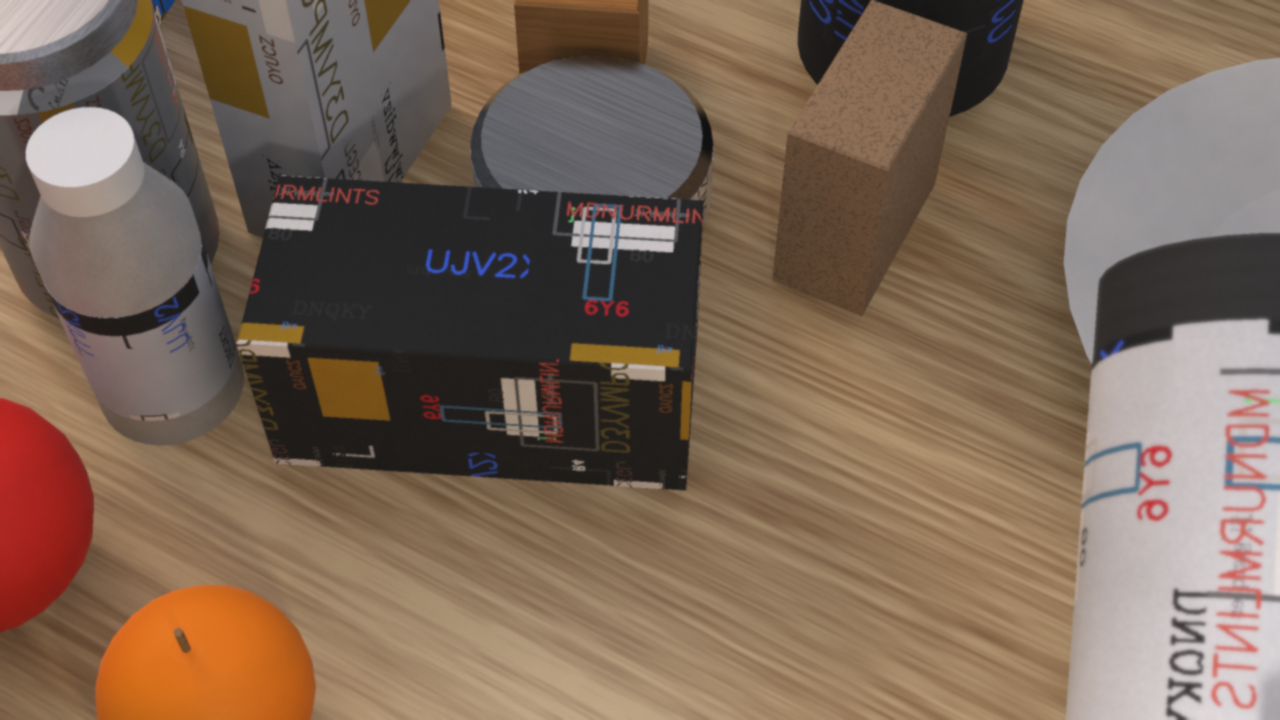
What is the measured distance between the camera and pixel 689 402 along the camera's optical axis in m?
0.527

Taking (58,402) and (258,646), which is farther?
(58,402)

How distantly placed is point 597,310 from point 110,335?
0.147 metres

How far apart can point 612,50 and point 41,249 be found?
8.82 inches

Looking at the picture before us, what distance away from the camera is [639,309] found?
1.726 ft

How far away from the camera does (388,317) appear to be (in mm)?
524

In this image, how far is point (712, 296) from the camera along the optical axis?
2.020 ft

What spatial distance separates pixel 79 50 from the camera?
1.672ft

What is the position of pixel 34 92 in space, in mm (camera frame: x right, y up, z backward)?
(-177, 78, -514)

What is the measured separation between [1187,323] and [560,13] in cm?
37.5

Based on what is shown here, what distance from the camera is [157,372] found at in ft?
1.796

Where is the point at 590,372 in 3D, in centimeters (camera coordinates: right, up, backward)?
(-1.5, -0.4, -51.8)

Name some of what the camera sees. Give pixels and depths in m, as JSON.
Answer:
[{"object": "box", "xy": [476, 331], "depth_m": 0.521}]

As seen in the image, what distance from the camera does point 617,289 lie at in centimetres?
53.0

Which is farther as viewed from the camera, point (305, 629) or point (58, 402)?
point (58, 402)

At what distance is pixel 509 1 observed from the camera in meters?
0.700
